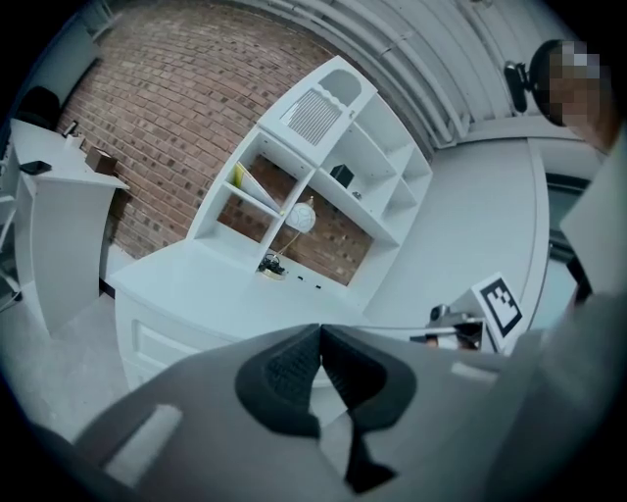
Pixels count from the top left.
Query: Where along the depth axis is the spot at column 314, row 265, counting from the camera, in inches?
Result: Approximately 40.1 inches.
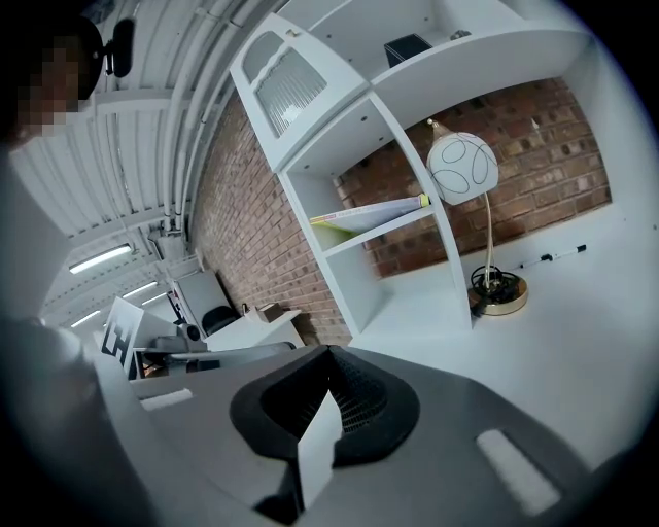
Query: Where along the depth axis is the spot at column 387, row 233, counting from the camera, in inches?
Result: Approximately 22.3 inches.
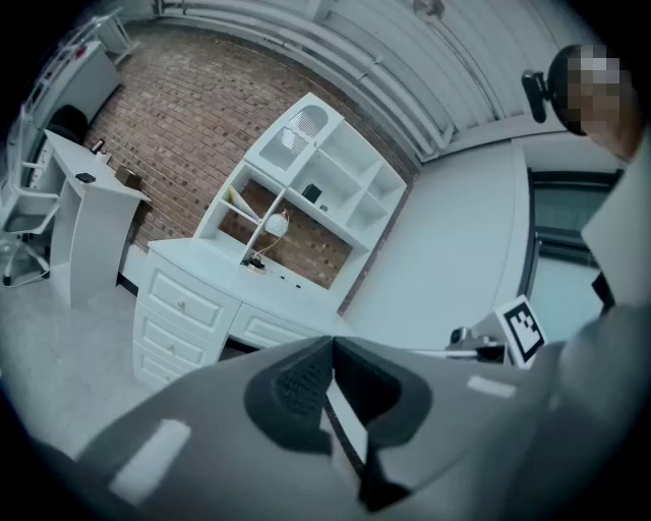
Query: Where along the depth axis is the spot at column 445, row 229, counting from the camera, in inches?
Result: Approximately 39.6 inches.
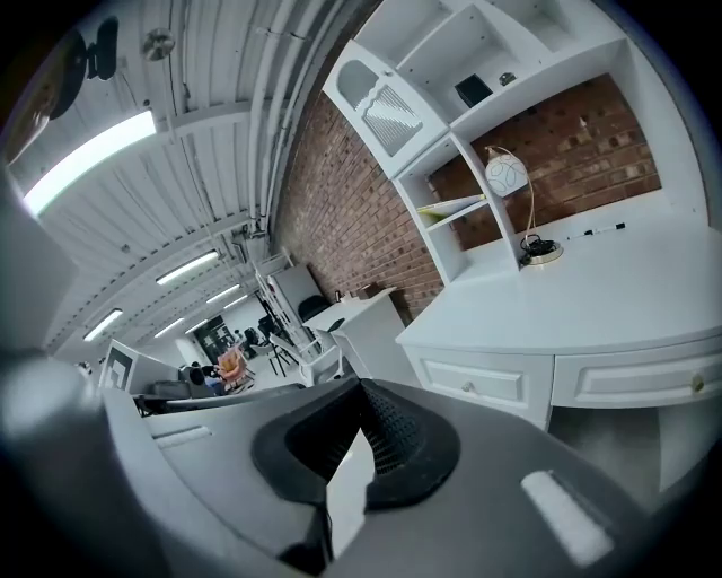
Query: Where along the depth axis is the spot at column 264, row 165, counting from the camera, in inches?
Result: Approximately 58.2 inches.
